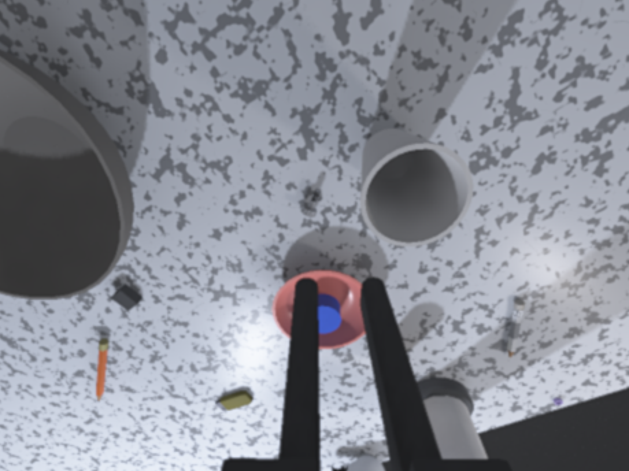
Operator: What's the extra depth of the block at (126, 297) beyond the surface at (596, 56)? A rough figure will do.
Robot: 11 centimeters
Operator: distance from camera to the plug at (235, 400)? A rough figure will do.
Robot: 44 centimeters
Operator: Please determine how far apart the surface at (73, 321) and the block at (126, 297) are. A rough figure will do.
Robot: 10 centimeters
